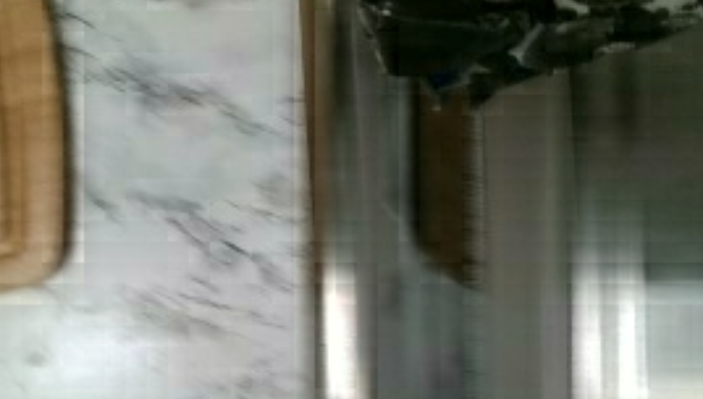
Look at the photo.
what depth is the surface at (x=198, y=206) at
Use millimetres.
=> around 385 millimeters
how far away is the surface at (x=93, y=316) from the camera in this shot
Use millimetres.
=> around 373 millimeters
From the camera's point of view, is the surface at (x=45, y=213) more than 800 millimeters away?
=> no
the depth at the surface at (x=64, y=371) in millimetres?
=> around 369 millimeters
Tell me how far into the scene the surface at (x=145, y=332) sits, measured from the camera. Use millimetres.
=> around 376 millimeters
